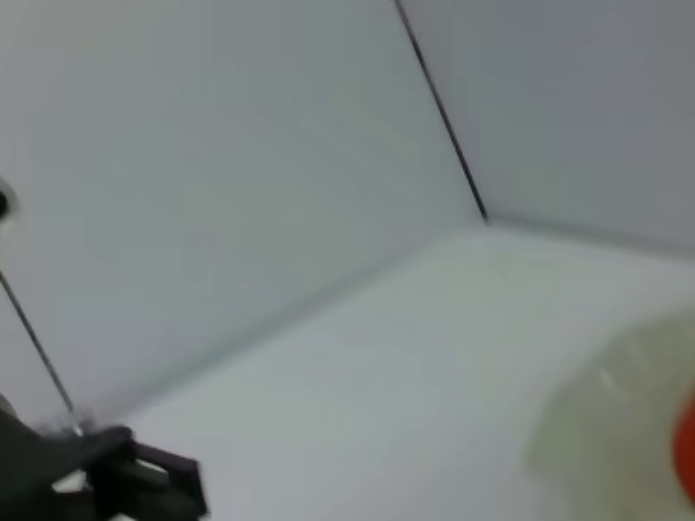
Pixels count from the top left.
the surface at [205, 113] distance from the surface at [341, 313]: 207 mm
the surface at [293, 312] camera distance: 1014 mm
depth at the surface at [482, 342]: 803 mm
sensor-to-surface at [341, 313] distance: 970 mm
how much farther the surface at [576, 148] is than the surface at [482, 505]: 236 mm
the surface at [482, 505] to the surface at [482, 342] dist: 202 mm
